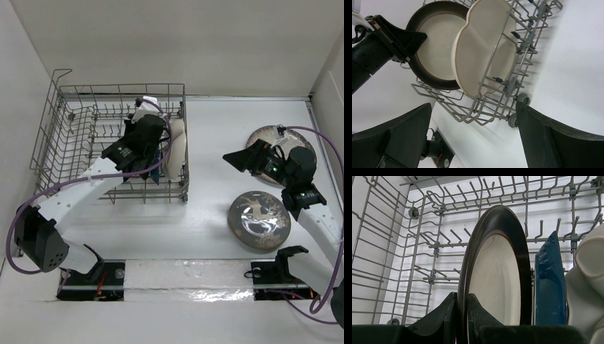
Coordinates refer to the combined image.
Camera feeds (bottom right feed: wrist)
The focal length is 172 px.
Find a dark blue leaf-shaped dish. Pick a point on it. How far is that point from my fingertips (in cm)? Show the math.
Where the fingertips would meet: pixel (462, 295), depth ≈ 14.9 cm
Dark blue leaf-shaped dish: pixel (550, 287), depth ≈ 20.5 cm
Ahead = object depth - fingertip depth = 20.5 - 14.9 = 5.6 cm
Right of the fingertips ≈ 10.4 cm
Down from the fingertips ≈ -0.3 cm
Distance = sqrt(ahead^2 + right^2 + down^2) = sqrt(5.6^2 + 10.4^2 + (-0.3)^2) = 11.8 cm
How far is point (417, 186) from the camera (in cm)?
53.8
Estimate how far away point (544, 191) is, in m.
0.385
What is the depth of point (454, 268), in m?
0.423
